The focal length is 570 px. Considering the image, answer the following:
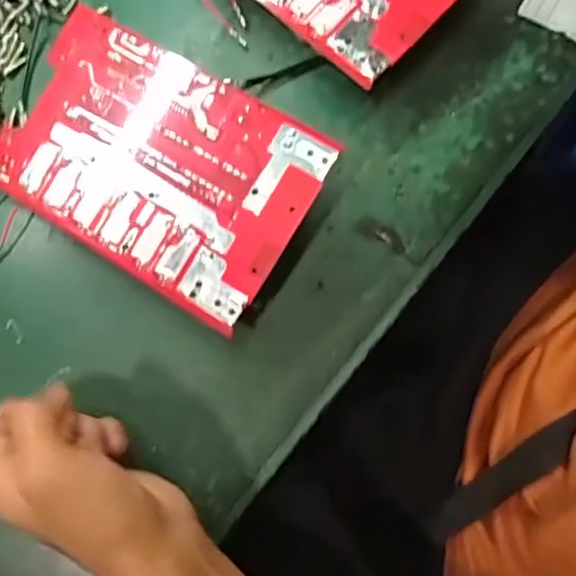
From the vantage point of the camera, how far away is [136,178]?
344 millimetres

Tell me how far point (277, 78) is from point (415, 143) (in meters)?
0.106

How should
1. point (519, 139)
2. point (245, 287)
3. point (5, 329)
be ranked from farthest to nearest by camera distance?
1. point (519, 139)
2. point (5, 329)
3. point (245, 287)

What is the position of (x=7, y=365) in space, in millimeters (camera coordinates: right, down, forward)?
(-178, 49, 356)

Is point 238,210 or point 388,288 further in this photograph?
point 388,288

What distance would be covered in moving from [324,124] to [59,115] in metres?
0.175

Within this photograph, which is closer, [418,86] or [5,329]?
[5,329]

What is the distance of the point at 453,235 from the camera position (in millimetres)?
384

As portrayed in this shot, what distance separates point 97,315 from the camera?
0.361 m

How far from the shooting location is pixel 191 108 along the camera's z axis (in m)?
0.343

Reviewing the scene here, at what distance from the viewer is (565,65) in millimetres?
407

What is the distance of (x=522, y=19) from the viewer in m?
0.414

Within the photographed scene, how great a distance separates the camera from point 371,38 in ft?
1.204

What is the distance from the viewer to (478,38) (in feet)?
1.340

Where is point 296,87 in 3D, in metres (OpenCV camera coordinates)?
(0.006, -0.141, 0.398)

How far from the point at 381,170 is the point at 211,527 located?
25.5 cm

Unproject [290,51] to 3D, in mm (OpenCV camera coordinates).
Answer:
(2, -171, 407)

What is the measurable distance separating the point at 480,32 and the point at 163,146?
0.800 feet

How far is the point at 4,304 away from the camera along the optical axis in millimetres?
362

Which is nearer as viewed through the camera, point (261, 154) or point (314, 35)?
point (261, 154)

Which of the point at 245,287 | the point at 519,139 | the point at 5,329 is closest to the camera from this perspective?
the point at 245,287

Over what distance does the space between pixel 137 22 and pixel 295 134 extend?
0.579ft

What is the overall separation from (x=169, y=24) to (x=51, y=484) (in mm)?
331
